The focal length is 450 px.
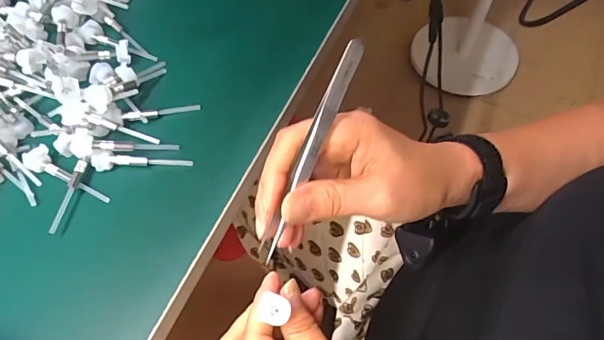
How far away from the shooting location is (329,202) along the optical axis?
24.8 centimetres

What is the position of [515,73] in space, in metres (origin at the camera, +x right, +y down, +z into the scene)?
(0.598, -0.270, 1.264)

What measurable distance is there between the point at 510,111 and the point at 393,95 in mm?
332

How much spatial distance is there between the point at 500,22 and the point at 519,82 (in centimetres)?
17.6

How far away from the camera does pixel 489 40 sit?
4.141 ft

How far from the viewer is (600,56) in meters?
1.387

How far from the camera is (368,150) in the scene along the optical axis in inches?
10.23

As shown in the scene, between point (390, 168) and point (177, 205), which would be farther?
point (177, 205)

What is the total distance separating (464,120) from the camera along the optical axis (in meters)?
1.182

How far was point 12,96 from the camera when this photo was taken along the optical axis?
343mm

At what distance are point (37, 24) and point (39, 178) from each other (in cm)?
14.7

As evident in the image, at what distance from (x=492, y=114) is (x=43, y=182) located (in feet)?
3.768

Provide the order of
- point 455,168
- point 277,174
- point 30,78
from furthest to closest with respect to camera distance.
point 30,78
point 455,168
point 277,174

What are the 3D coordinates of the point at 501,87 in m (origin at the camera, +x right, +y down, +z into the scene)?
(0.545, -0.224, 1.229)

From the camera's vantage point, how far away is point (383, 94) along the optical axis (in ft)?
4.463

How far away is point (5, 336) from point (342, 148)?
22.4 centimetres

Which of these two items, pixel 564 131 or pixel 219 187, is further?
pixel 564 131

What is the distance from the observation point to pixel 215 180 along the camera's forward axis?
310 millimetres

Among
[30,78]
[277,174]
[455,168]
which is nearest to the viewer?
[277,174]

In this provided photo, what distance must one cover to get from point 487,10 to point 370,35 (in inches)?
13.91

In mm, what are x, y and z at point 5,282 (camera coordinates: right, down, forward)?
(-184, 70, 280)

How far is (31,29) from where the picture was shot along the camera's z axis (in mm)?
376
